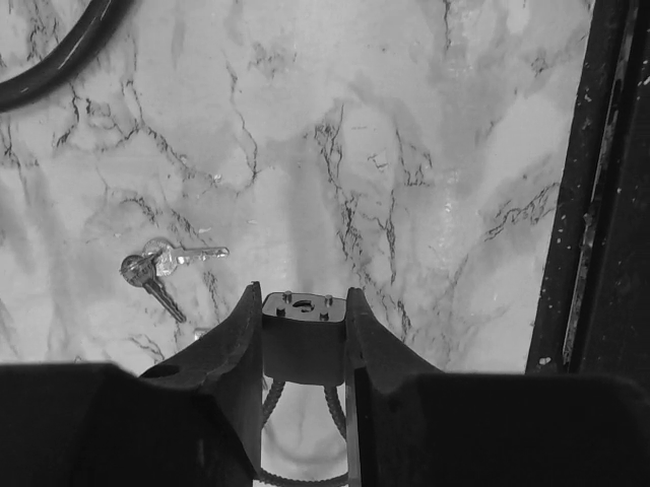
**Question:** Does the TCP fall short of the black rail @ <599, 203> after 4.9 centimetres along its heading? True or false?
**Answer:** true

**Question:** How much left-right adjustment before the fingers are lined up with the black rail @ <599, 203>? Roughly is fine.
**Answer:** right by 14 centimetres

